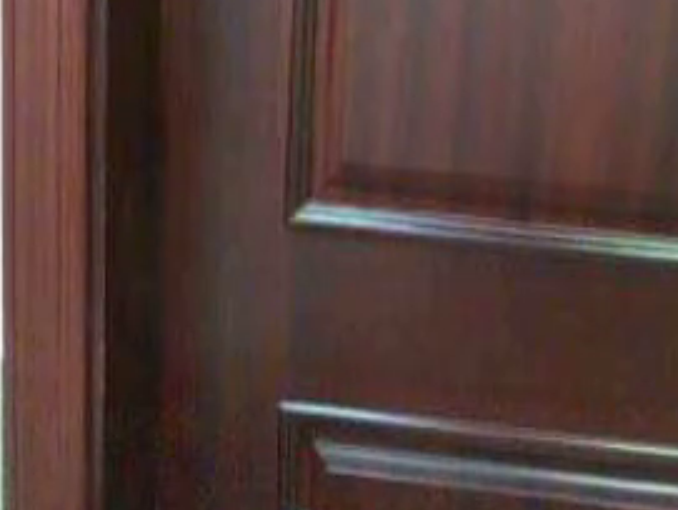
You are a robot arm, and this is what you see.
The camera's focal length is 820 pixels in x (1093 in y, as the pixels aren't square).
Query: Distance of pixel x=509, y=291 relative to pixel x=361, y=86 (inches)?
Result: 6.9
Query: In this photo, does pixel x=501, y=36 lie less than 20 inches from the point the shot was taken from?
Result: No.
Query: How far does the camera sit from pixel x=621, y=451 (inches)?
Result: 25.5
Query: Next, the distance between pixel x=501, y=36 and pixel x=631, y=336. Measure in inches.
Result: 8.4
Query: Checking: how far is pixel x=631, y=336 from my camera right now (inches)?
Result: 25.2
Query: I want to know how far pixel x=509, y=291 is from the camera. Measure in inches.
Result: 26.1
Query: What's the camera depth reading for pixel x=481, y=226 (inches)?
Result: 26.2
